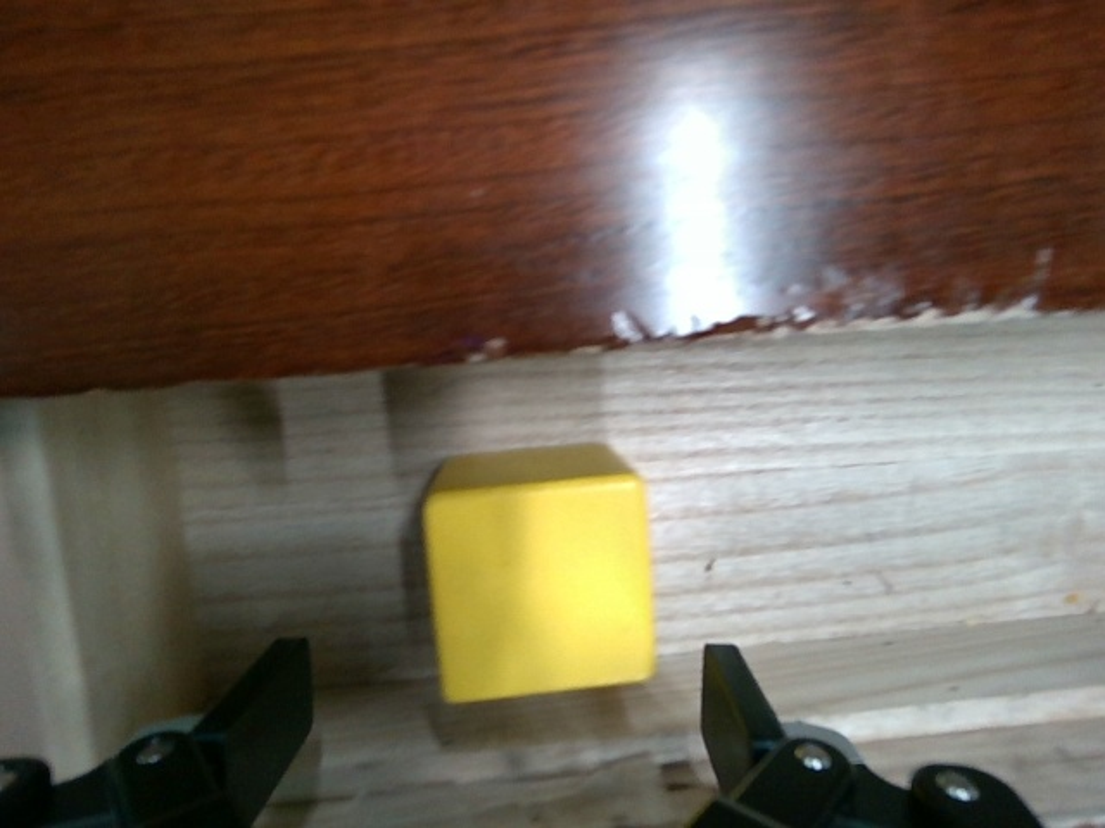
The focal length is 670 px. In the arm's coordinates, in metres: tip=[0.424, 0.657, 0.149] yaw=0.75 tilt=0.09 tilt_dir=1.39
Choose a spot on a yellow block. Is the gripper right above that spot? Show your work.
Yellow block: pixel (539, 568)
Going straight down, the gripper lands at: (512, 659)
Gap right in the picture ≈ 0.006 m
Gap up in the picture ≈ 0.026 m
Picture right, in the arm's axes = (cos(yaw), sin(yaw)) = (cos(0.75), sin(0.75)) = (0.732, 0.682)
Picture up, in the arm's axes = (-sin(yaw), cos(yaw)) = (-0.682, 0.732)
Move = gap right × picture right + gap up × picture up = 0.006 × (0.732, 0.682) + 0.026 × (-0.682, 0.732) = (-0.013, 0.023) m
New position = tip + move = (0.424, 0.657) + (-0.013, 0.023) = (0.411, 0.680) m
Distance to move = √((-0.013)² + 0.023²) = 0.026 m
Lined up (within 0.02 m)? 0.026 ≥ 0.02, so no
